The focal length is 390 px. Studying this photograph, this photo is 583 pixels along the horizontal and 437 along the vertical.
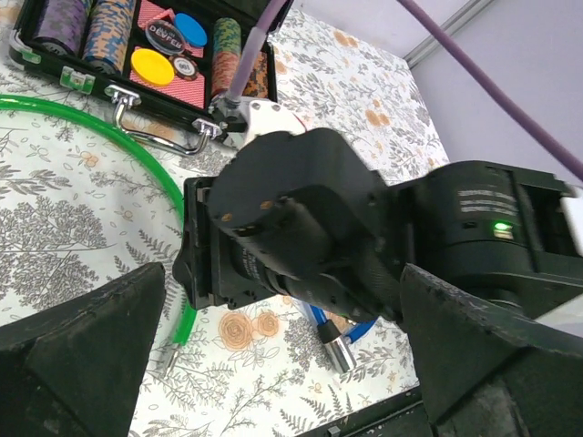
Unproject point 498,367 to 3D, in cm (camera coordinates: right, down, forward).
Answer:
(4.2, 3.0, 7.9)

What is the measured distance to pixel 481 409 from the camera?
0.282 feet

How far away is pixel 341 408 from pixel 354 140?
0.438 metres

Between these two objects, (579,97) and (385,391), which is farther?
(579,97)

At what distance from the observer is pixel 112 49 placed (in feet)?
1.303

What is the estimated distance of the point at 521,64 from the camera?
0.825 meters

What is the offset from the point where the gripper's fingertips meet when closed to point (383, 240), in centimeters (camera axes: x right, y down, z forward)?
(4.8, -1.0, 3.7)

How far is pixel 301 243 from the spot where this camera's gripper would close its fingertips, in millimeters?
32

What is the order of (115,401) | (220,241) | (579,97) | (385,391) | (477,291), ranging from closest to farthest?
(115,401)
(477,291)
(220,241)
(385,391)
(579,97)

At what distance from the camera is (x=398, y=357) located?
0.533 meters

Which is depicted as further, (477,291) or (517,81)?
(517,81)

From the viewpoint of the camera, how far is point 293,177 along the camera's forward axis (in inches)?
6.33

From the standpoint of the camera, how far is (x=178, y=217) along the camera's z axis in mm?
417

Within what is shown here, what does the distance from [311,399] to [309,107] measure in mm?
445

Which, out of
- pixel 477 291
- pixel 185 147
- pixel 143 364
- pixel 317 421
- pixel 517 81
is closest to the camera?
pixel 143 364

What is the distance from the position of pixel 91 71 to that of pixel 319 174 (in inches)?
13.02

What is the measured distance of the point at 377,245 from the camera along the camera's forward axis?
0.180 meters

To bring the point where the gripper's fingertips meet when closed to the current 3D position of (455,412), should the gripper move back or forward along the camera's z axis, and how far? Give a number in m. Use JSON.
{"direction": "back", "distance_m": 0.051}

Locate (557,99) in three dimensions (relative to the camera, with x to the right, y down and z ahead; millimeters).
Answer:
(523, -233, 772)

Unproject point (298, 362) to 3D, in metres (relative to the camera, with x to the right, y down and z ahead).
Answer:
(0.007, 0.160, 0.431)

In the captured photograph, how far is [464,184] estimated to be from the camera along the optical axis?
192 mm

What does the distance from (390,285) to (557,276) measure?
6.9cm

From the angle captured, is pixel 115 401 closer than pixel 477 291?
Yes

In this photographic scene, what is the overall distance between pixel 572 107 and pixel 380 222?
78.2cm

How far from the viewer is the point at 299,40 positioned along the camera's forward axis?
726 millimetres

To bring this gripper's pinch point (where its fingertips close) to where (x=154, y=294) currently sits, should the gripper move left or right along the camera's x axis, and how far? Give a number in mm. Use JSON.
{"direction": "left", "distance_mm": 43}

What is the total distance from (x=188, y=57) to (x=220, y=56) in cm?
4.2
